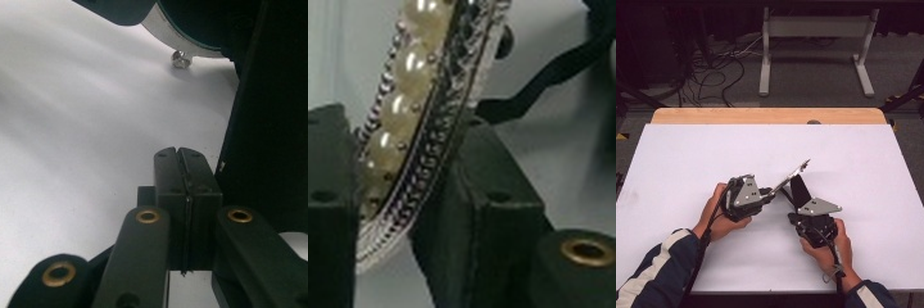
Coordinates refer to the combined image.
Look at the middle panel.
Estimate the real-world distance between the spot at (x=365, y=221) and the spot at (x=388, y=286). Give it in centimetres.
~6.2 cm
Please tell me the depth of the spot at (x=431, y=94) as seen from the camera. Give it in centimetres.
~8.8 cm
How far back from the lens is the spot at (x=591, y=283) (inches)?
~2.9 in
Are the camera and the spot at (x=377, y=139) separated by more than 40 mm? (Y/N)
Y
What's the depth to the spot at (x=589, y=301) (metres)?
~0.071 m
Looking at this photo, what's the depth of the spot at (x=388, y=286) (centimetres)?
~15.5 cm
